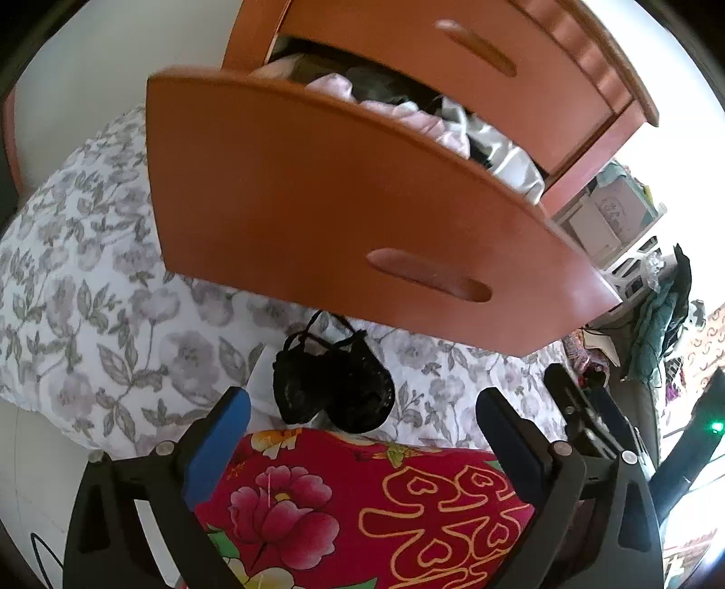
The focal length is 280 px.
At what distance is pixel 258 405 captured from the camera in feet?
0.875

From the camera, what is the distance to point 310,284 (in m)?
0.186

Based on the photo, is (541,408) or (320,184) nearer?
(320,184)

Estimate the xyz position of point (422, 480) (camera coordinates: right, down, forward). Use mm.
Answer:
(38, 104, 146)

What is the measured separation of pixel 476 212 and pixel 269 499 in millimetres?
188

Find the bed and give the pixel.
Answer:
(90, 295)

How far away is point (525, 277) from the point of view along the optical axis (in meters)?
0.168

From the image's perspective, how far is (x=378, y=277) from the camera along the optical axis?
177 mm

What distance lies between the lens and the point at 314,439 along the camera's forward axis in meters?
0.171

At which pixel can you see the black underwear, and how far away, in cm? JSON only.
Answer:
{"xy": [333, 390], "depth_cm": 26.7}

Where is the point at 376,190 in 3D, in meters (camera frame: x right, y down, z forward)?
(0.008, -0.057, 0.122)

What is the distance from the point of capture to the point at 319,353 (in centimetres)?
32.2

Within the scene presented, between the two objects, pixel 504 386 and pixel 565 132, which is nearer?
pixel 565 132

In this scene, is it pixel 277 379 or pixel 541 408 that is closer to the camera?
pixel 277 379

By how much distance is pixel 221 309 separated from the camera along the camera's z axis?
0.973 ft

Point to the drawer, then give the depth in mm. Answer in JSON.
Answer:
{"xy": [317, 218], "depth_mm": 137}

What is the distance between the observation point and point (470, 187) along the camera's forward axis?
0.116 m

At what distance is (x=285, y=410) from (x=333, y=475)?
98mm

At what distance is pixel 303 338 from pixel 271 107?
0.853 ft

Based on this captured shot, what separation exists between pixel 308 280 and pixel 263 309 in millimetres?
161
